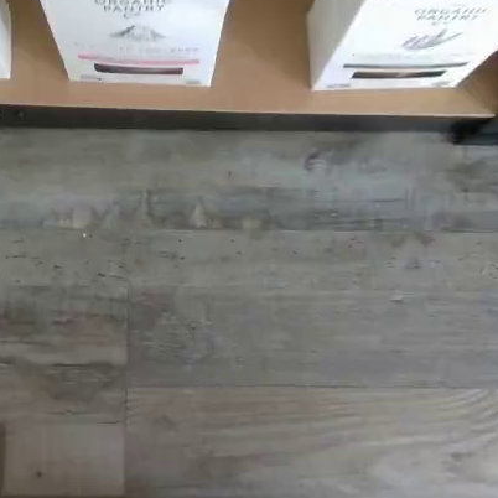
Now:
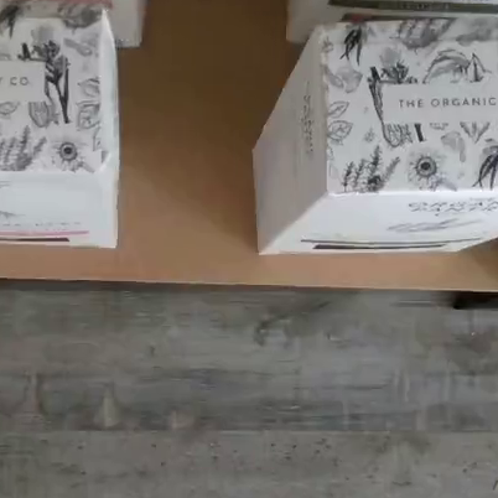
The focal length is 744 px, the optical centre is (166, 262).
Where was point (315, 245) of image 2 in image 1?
[353, 73]
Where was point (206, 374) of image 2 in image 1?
[269, 191]
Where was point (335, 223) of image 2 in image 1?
[368, 38]
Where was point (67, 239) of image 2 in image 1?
[182, 71]
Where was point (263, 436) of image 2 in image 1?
[311, 235]
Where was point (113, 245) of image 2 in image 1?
[209, 85]
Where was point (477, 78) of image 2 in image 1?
out of view
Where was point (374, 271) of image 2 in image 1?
[394, 102]
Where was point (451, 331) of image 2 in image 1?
[452, 160]
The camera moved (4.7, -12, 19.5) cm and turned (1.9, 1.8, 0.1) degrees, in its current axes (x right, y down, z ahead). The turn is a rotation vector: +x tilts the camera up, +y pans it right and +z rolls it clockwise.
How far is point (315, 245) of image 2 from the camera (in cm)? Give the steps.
Same point in image 1: (353, 73)
Lens distortion: small
Corrected for the turn = (353, 73) rotated by (-1.9, -1.8, -0.1) degrees = (327, 100)
Shift in y = 100 − 245 = -145 px
Pixels from centre = 100 − 262 = -162 px
Depth = (focal length × move down − pixels from centre × move ahead) / shift = (744 × (-12) − (-162) × 19.5) / (-145) = (-8928 − (-3159)) / (-145) = -5769 / (-145) = 39.8 cm
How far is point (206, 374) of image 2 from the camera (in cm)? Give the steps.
Same point in image 1: (269, 191)
Lens distortion: small
Corrected for the turn = (269, 191) rotated by (-1.9, -1.8, -0.1) degrees = (245, 216)
Shift in y = 216 − 374 = -158 px
Pixels from centre = 216 − 262 = -46 px
Depth = (focal length × move down − pixels from centre × move ahead) / shift = (744 × (-12) − (-46) × 19.5) / (-158) = (-8928 − (-897)) / (-158) = -8031 / (-158) = 50.8 cm
